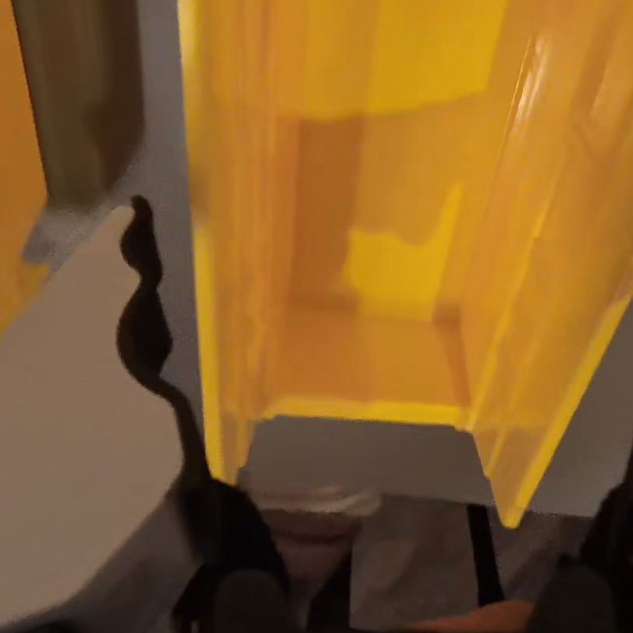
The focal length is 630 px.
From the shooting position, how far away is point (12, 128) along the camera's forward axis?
0.812 feet

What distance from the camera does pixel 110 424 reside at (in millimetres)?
84

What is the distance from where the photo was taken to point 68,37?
244 millimetres

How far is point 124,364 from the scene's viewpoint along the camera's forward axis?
0.303 ft

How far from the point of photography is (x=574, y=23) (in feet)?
0.521
